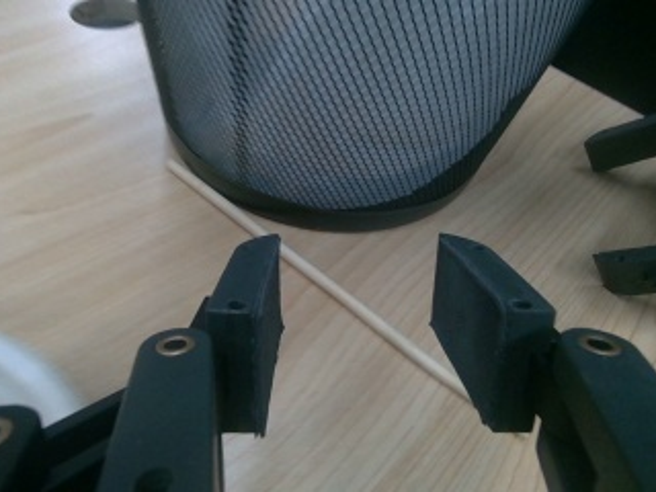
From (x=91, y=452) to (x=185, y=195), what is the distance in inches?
6.56

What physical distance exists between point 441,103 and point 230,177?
0.318ft

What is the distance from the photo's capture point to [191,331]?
0.236 ft

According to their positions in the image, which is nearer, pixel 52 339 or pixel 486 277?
pixel 486 277

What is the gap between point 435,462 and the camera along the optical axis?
157mm

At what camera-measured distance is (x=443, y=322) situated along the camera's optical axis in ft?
0.333

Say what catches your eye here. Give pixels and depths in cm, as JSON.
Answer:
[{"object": "stick", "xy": [343, 300], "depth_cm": 19.3}]

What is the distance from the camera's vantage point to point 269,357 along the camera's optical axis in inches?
3.31

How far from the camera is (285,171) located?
0.188m

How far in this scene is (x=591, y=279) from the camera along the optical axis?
22.3cm

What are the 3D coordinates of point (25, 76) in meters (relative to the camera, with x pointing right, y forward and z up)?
(-0.177, 0.253, 0.099)

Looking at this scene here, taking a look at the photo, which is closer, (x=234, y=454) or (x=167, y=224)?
(x=234, y=454)

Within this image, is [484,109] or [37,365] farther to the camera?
[484,109]

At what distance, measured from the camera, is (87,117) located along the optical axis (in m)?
0.239

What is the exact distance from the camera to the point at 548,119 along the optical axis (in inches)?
12.14

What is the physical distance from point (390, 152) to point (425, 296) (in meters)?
0.066

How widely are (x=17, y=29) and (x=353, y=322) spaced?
0.291 meters

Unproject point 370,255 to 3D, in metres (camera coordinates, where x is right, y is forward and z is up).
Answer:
(0.020, 0.210, -0.004)
